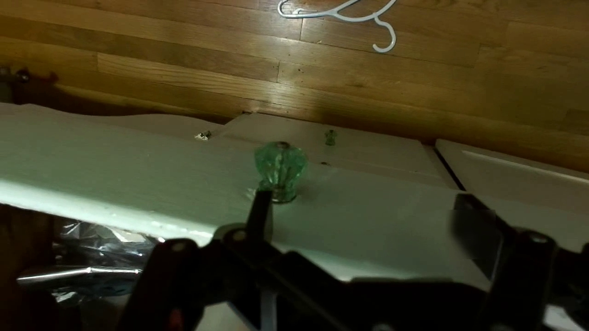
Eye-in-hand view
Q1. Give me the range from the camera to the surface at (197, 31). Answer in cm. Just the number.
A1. 86.0

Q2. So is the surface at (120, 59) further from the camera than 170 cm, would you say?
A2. no

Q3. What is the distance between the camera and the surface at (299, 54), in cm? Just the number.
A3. 82.9

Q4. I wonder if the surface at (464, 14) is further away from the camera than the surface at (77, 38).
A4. no

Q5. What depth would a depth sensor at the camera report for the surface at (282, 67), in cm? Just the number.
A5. 85.0

